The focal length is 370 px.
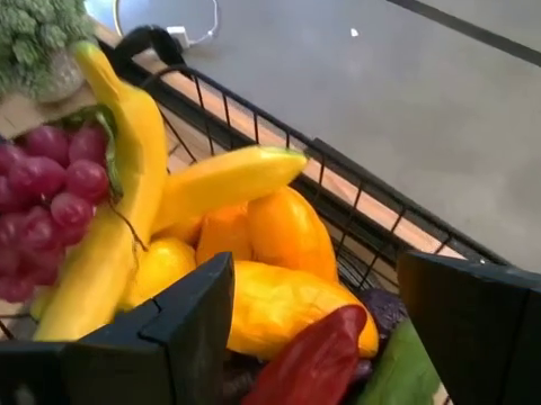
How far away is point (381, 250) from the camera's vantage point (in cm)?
31.2

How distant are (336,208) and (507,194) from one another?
3.718 ft

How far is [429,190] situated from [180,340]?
129.2 cm

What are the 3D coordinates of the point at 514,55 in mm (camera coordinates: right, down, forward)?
(983, -593, 1421)

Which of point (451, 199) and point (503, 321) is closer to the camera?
point (503, 321)

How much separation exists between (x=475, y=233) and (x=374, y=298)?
3.475 feet

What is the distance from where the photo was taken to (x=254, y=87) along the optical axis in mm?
1508

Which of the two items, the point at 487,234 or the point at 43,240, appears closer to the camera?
the point at 43,240

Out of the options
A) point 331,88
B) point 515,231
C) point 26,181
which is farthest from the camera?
point 331,88

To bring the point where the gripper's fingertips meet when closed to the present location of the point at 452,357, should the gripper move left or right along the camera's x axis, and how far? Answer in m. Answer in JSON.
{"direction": "right", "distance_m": 0.025}

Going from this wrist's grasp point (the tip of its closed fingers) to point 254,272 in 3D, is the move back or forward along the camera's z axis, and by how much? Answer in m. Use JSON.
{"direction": "forward", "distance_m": 0.115}

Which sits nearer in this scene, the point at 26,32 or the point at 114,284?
the point at 114,284

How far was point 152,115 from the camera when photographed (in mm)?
224

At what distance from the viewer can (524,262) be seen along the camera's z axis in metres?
1.091

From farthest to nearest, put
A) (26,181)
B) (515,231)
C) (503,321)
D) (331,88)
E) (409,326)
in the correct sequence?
(331,88) → (515,231) → (409,326) → (26,181) → (503,321)

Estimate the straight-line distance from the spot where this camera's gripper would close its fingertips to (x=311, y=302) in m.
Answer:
0.111

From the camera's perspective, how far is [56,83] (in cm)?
39.7

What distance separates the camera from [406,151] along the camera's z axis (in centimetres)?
129.9

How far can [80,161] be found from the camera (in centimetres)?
20.7

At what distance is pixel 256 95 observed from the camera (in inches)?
58.61

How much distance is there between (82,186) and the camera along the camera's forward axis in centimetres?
20.3

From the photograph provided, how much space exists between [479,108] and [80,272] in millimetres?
1485

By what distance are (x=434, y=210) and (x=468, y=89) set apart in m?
0.547

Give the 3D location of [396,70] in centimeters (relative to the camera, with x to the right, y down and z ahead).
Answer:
(50.9, -53.5, 145.5)

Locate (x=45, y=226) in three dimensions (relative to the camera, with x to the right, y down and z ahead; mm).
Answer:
(-118, 13, 196)

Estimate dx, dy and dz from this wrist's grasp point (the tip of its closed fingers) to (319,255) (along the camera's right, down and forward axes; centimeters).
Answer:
(2.0, 1.9, 14.6)

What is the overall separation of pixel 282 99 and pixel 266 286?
133.1 cm
